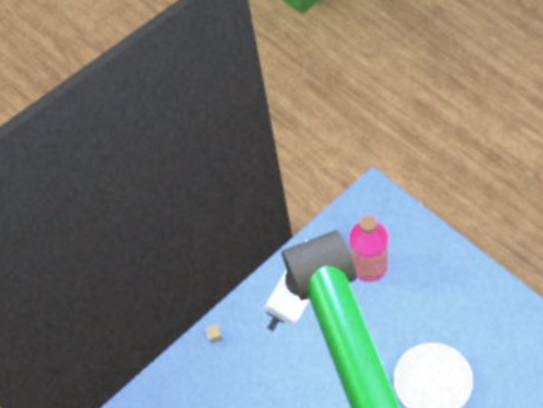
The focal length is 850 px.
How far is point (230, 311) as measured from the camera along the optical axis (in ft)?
5.113

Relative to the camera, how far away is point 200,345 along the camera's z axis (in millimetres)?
1529

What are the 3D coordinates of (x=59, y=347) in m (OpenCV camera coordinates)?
(-0.461, 0.317, 1.918)

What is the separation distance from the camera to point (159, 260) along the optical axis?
1.997 meters

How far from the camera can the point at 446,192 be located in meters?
2.672

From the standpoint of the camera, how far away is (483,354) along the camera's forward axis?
1.454m

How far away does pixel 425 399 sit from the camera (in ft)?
4.658

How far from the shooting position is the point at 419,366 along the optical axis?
57.18 inches

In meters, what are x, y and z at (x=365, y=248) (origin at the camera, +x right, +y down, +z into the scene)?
(0.162, 0.076, 1.461)

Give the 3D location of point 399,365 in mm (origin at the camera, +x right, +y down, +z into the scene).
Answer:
(221, 279, 1439)

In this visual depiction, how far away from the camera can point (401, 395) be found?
141.2 cm

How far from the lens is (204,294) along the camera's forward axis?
2255 millimetres
